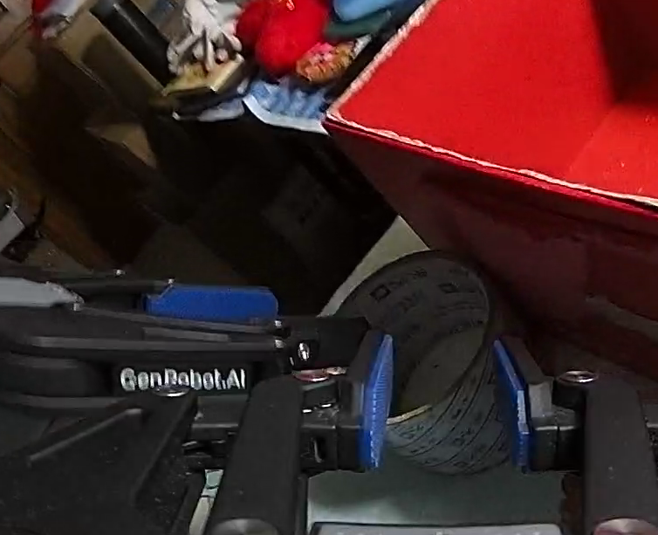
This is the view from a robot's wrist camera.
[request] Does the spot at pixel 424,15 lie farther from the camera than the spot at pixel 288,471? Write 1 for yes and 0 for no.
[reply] 1
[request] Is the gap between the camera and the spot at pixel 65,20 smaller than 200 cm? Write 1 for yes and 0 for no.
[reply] 1
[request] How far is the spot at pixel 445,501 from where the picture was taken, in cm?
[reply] About 27.1 cm.
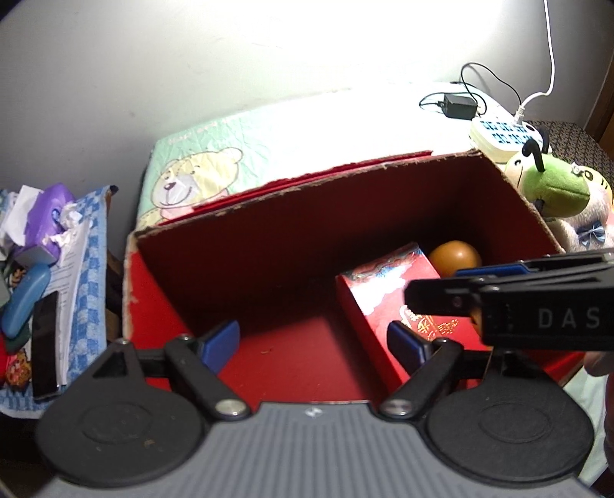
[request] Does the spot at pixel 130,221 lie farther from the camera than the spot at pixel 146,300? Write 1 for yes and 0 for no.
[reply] 1
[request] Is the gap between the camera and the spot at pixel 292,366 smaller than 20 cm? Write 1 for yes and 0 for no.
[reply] 0
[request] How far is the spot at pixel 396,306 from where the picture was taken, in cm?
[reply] About 23.0 cm.
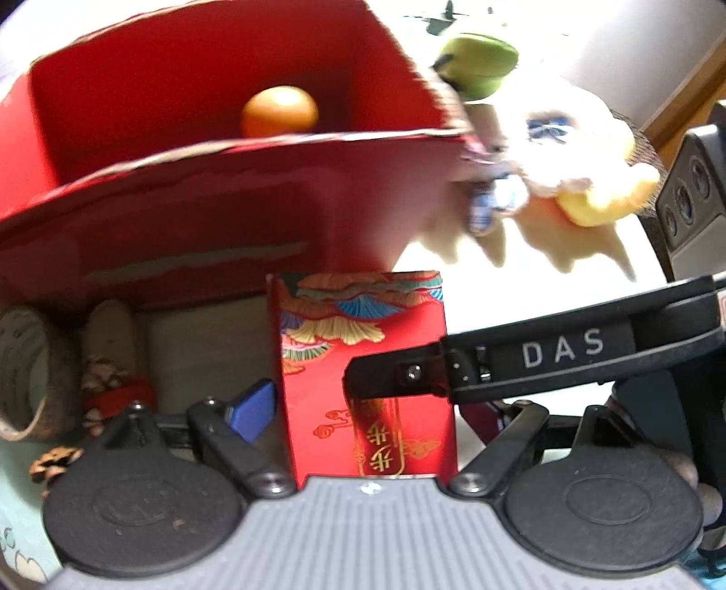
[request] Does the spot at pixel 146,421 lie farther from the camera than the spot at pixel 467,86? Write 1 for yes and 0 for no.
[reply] 0
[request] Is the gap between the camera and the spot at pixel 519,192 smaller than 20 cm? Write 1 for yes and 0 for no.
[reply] 0
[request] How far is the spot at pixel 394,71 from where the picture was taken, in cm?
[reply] About 17.0 cm.
